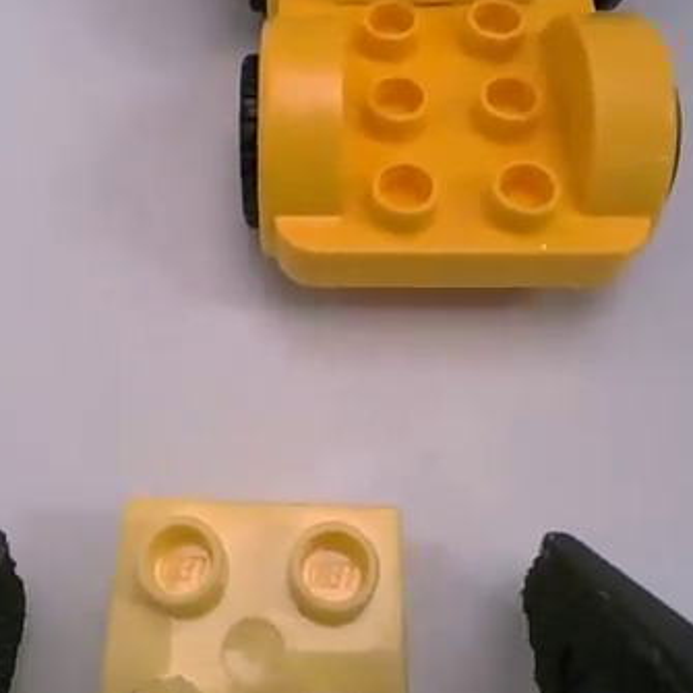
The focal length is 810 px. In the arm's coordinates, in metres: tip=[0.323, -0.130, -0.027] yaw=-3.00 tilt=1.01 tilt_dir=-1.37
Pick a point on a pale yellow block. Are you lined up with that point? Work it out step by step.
Pale yellow block: at (261, 650)
Where the gripper would land, going straight down: (270, 578)
Gap right in the picture: about 0.000 m
Gap up in the picture: about -0.009 m
Picture right, in the arm's axes = (cos(yaw), sin(yaw)) = (cos(-3.00), sin(-3.00)) = (-0.990, -0.141)
Picture up, in the arm's axes = (-sin(yaw), cos(yaw)) = (0.141, -0.990)
Move = gap right * picture right + gap up * picture up = 0.000 * (-0.990, -0.141) + (-0.009) * (0.141, -0.990) = (-0.001, 0.009) m
Target = tip + move = (0.323, -0.130) + (-0.001, 0.009) = (0.322, -0.121) m
Length of the move = sqrt((-0.001)^2 + 0.009^2) = 0.009 m
Lined up (within 0.02 m)? 0.009 < 0.02, so yes
